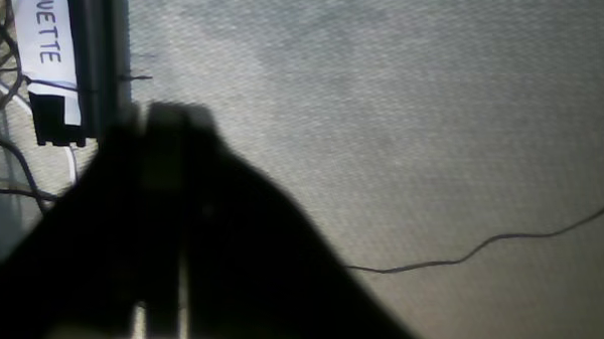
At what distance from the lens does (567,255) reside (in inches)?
40.97

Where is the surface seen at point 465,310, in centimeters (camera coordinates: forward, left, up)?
(110.0, -28.5, -25.8)

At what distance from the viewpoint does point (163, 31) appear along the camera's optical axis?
0.68 m

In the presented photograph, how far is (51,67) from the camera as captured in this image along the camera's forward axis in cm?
61.9

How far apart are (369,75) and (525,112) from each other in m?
0.23

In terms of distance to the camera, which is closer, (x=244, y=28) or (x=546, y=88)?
(x=244, y=28)

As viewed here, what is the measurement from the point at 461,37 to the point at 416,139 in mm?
154

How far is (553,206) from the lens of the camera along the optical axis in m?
0.97

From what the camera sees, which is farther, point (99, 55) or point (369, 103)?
point (369, 103)

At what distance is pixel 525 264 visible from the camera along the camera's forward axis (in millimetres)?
1042

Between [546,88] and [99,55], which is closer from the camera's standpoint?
[99,55]

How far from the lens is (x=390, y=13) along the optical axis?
72.5 cm

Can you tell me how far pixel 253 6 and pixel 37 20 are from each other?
26.0cm

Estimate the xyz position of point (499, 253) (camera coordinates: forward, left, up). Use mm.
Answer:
(1019, -315, -142)

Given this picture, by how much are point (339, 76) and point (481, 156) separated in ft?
0.85

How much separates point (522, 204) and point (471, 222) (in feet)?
0.25

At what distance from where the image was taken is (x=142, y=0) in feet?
2.14

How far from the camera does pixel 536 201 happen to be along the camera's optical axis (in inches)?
37.58

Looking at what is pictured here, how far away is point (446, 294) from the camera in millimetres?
1065

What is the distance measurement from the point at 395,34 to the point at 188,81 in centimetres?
26.7

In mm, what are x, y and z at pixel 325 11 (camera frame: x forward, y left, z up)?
(707, -24, 194)
